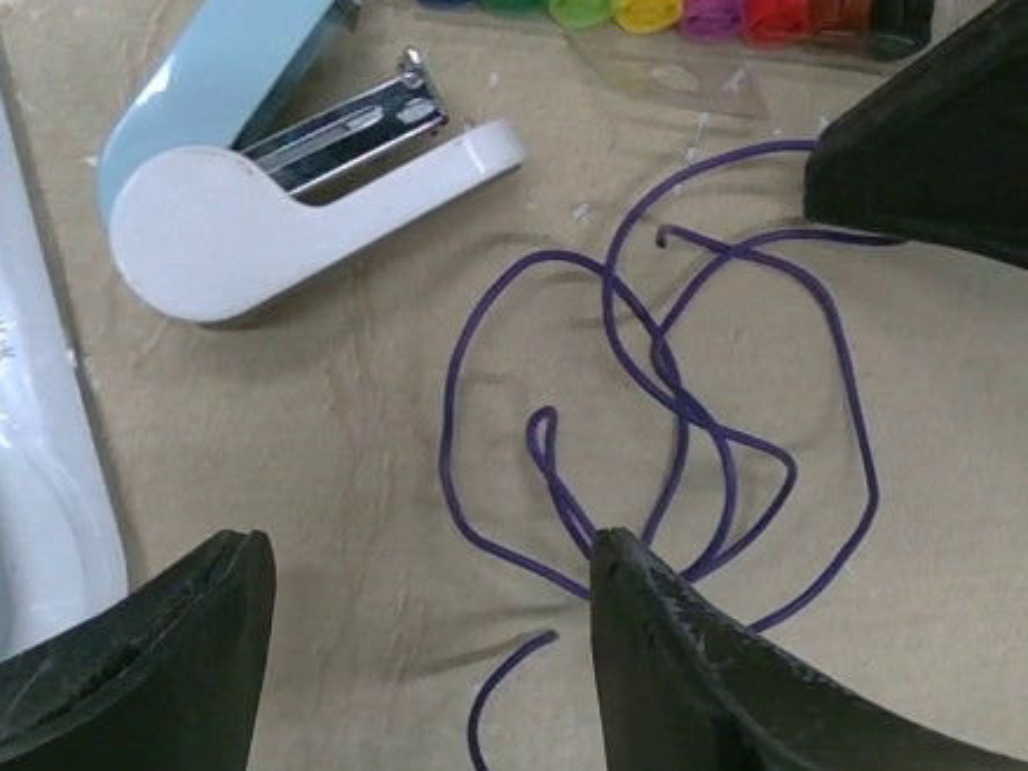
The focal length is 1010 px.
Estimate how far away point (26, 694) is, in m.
0.083
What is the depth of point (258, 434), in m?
0.174
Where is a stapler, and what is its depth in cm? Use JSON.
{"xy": [242, 209], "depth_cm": 14.6}
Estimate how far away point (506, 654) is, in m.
0.186
